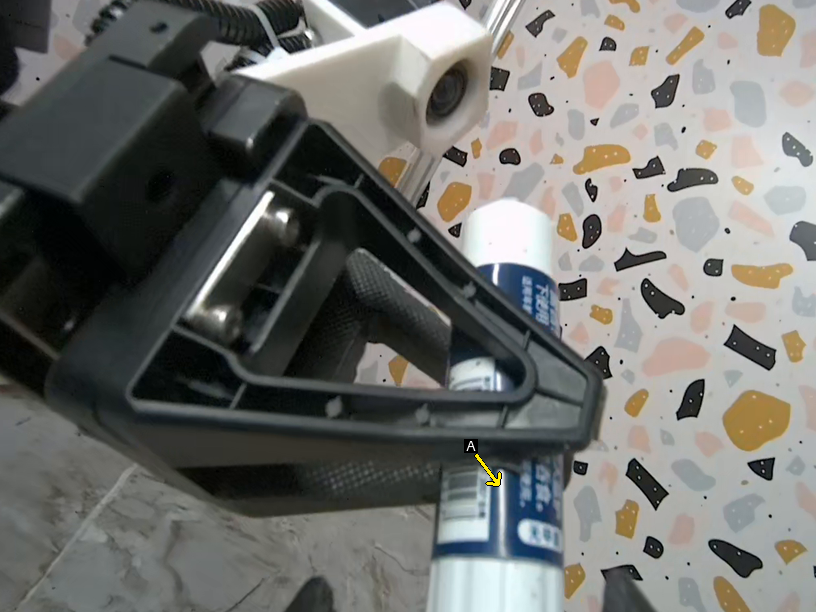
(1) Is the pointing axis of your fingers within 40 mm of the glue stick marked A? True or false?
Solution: True.
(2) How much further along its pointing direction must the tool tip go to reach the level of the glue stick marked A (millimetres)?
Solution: 12
